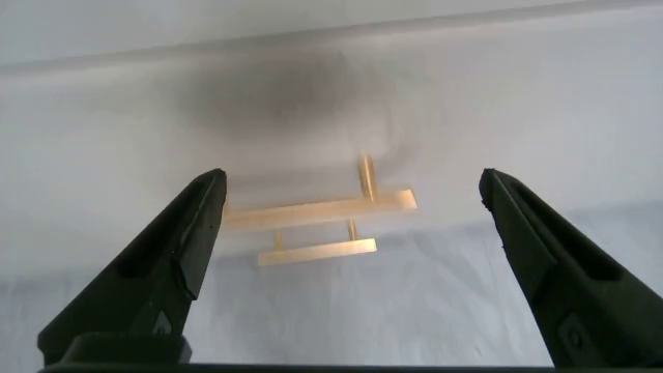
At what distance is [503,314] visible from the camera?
0.578m

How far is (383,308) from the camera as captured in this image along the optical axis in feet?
1.925

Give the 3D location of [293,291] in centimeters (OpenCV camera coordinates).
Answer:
(-6.5, 18.9, 59.9)

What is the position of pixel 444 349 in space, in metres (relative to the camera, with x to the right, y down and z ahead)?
(0.192, 0.277, 0.565)

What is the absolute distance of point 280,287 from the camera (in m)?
0.603

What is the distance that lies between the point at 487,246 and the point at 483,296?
89 millimetres

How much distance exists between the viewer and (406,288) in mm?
595

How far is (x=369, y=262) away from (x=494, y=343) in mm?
247

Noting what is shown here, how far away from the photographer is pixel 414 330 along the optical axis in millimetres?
576

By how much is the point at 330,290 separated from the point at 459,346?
9.24 inches

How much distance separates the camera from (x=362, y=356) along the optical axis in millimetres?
566

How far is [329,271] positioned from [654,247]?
1.898ft

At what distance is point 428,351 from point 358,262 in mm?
186

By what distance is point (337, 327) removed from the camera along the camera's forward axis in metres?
0.581

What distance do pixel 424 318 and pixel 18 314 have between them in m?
0.724

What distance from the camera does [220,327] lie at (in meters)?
0.586

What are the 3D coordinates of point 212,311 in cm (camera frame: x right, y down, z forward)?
(-20.8, 22.2, 59.4)

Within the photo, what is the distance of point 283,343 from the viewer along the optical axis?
0.577 meters
